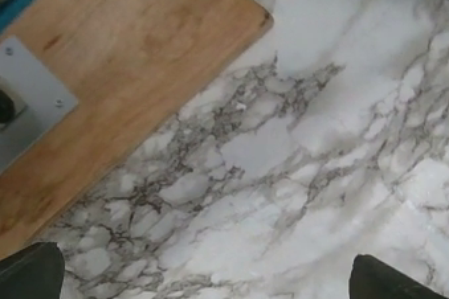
the wooden board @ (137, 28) lateral displacement from the jaws ... left by 62 mm
depth to the wooden board ... 451 mm
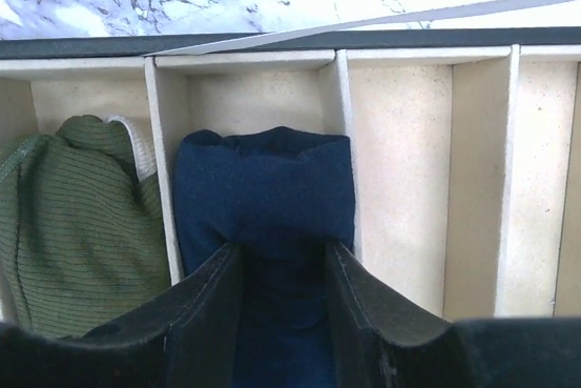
the green ribbed garment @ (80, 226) lateral displacement from the jaws ... left by 66 mm
depth to the green ribbed garment ... 134 mm
